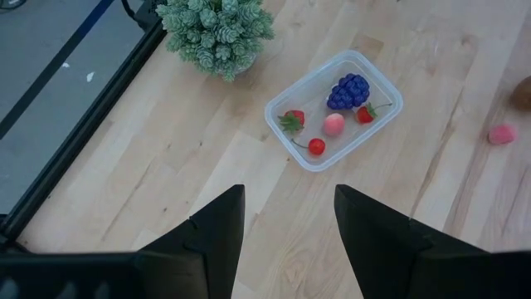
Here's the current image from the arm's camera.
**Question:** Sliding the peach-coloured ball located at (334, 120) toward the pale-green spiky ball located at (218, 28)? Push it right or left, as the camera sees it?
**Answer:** Left

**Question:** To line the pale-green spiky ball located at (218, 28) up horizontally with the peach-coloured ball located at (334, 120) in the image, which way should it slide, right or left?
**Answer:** Right

